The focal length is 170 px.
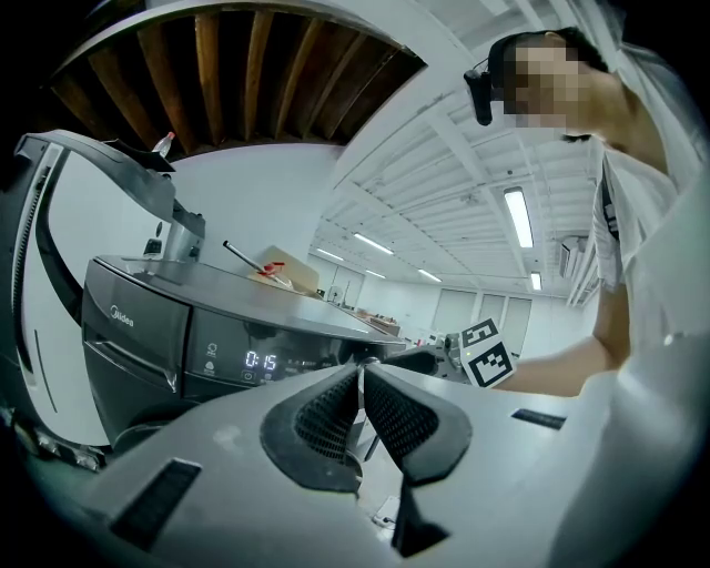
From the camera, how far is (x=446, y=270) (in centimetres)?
442.2

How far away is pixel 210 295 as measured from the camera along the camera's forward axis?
0.646 feet

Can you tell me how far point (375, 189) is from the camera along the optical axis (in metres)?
2.336

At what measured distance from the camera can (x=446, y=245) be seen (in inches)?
128.64

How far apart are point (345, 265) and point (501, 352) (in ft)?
16.199

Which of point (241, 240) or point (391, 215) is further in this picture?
point (391, 215)

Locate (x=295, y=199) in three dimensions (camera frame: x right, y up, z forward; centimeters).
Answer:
(-60.1, 82.7, 148.3)

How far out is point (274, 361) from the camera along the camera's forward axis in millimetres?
200

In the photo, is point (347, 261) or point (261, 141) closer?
point (261, 141)

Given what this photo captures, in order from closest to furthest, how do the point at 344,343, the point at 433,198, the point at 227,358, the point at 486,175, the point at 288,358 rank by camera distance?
the point at 227,358 → the point at 288,358 → the point at 344,343 → the point at 486,175 → the point at 433,198

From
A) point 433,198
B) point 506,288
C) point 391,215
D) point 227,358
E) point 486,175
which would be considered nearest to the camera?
point 227,358

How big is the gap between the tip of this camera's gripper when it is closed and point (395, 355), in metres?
0.217

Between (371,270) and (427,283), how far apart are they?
1835mm

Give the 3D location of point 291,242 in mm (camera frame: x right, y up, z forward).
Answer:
(-640, 400, 1539)

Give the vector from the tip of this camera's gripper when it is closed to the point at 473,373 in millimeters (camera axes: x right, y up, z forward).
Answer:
(140, -61, 64)

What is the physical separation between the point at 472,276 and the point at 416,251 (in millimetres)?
1801

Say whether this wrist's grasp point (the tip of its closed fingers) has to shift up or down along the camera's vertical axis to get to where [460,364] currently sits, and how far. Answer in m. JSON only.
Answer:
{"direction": "down", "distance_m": 0.062}

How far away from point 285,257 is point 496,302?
18.460 feet

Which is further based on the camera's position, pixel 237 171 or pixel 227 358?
pixel 237 171

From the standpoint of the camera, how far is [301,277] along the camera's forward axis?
4.941 feet

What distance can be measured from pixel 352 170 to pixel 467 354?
8.234 ft

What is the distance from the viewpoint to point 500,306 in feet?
13.391

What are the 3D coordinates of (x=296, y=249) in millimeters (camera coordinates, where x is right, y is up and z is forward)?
(-598, 342, 1585)

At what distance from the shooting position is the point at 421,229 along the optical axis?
3.029 meters

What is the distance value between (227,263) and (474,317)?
5664mm

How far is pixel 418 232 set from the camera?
10.149 ft

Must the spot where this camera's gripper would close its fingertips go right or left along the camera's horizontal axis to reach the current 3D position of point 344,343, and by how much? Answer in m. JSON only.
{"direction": "left", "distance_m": 0.028}
